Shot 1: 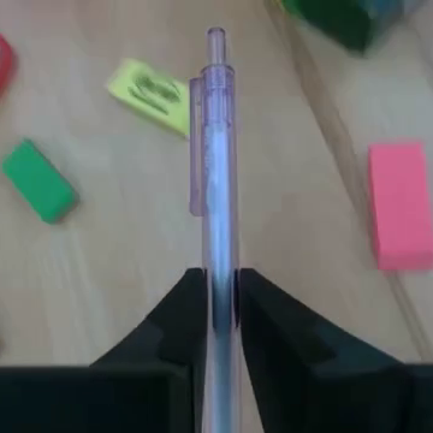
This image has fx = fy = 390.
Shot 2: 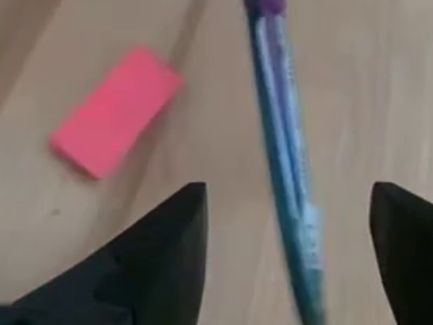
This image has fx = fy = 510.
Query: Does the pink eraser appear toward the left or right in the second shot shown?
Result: left
